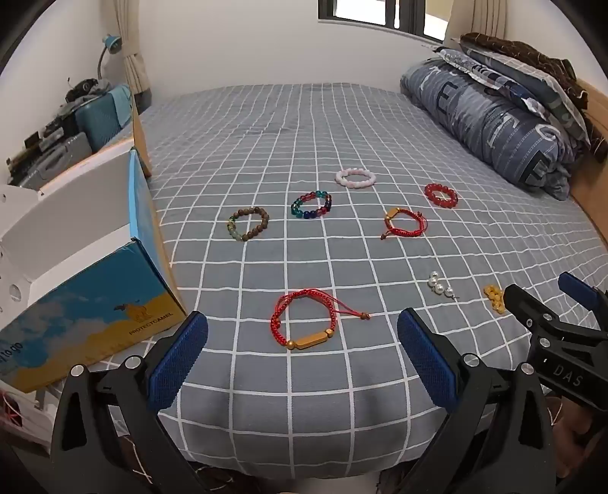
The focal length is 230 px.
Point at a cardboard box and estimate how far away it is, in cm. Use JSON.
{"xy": [104, 275], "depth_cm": 12.7}
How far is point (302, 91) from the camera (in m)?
0.927
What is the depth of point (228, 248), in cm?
28.2
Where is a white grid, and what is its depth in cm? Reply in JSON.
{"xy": [323, 132], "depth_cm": 62.4}
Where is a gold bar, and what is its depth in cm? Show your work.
Pixel: (311, 340)
Endpoints: (295, 345), (327, 335)
Size in the image = √((327 − 295)² + (345 − 335)²) = 34 px
True size ≈ 3.0 cm
Distance from the camera = focal length × true size / size in the image = 230 × 3.0 / 34 = 20.3 cm
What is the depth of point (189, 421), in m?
0.141
